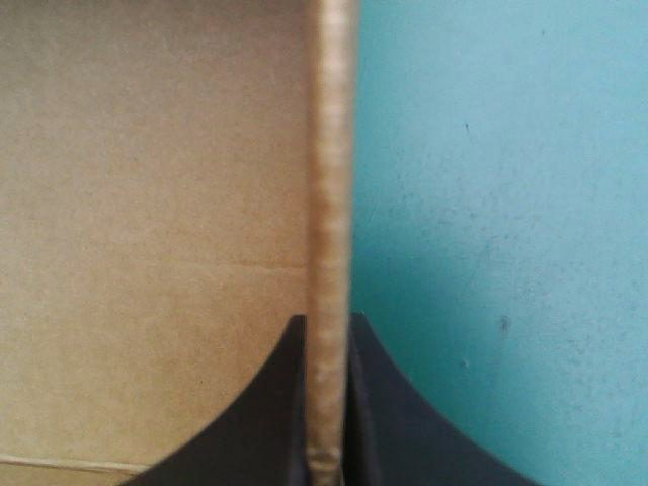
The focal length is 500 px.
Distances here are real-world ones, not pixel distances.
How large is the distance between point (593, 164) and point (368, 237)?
0.520 feet

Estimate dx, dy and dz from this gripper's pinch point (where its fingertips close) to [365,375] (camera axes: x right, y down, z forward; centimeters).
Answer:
(0.6, -0.4, -3.3)

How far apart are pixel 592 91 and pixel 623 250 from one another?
0.11 m

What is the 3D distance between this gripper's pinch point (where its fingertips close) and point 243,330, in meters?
0.05

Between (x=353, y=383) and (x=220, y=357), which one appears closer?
(x=353, y=383)

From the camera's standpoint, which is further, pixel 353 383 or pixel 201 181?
pixel 201 181

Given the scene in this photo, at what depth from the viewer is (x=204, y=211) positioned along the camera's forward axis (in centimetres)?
15.8

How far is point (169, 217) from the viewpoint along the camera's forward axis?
15.9 centimetres

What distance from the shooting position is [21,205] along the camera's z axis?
6.42 inches

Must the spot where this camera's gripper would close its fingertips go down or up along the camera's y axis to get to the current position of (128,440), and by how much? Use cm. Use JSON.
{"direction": "down", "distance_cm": 4.6}

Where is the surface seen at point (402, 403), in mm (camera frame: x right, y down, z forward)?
(13, 30, 81)

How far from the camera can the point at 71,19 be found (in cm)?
14.8

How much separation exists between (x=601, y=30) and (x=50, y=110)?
35.6 cm

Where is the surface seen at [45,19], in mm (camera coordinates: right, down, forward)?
(-82, -59, 150)

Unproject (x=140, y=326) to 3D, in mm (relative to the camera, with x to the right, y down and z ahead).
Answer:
(-61, 36, 168)

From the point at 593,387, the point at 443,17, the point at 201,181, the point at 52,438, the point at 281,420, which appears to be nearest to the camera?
the point at 281,420

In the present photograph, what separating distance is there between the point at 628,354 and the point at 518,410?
73mm

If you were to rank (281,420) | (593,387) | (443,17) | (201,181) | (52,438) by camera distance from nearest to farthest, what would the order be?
1. (281,420)
2. (201,181)
3. (52,438)
4. (593,387)
5. (443,17)

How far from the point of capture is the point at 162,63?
0.15m

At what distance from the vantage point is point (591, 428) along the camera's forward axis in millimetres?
303

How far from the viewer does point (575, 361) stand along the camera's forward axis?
0.31m

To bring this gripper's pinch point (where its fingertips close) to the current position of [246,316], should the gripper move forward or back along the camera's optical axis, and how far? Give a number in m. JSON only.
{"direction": "forward", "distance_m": 0.042}

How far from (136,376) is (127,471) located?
0.04 metres

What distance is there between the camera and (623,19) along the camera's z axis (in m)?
0.35

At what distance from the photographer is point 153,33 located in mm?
148

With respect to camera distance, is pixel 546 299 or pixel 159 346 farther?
pixel 546 299

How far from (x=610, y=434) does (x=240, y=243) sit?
0.27 meters
